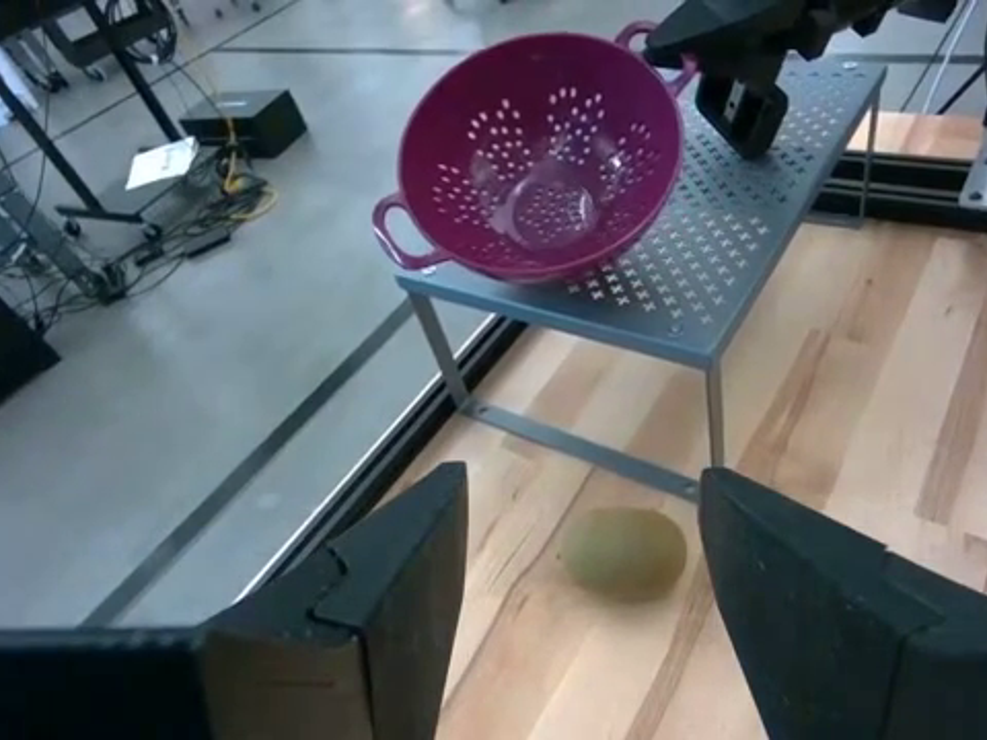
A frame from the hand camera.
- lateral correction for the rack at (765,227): Right: 5.0 inches
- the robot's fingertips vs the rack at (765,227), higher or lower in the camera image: Lower
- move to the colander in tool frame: Left: 0.0 inches, up: 1.8 inches, forward: 12.8 inches
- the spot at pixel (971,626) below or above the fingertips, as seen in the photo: Below
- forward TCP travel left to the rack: 11.4 inches
